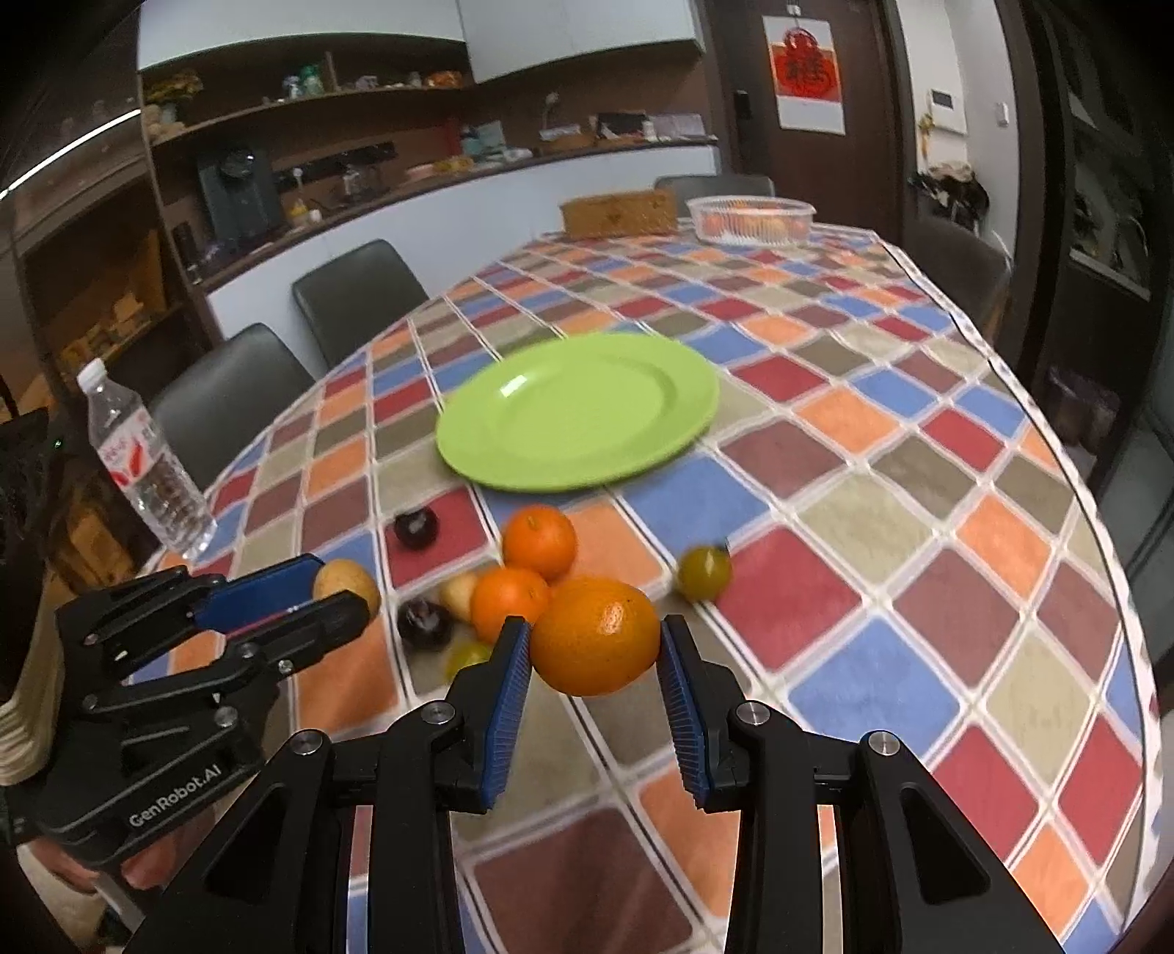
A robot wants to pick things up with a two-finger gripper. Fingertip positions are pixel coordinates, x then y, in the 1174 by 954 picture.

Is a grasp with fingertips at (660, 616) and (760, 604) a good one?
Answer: No

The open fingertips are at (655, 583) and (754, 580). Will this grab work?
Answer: Yes

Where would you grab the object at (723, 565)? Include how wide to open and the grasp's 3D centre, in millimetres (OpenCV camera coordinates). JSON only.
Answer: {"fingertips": [[657, 591], [751, 580]], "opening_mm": 47, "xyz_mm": [54, 38, 213]}

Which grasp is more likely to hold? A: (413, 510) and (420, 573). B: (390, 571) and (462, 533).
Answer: A

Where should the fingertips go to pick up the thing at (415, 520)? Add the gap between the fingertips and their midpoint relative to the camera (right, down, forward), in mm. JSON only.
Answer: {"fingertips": [[387, 553], [456, 517]], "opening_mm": 51, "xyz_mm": [-109, 18, 273]}

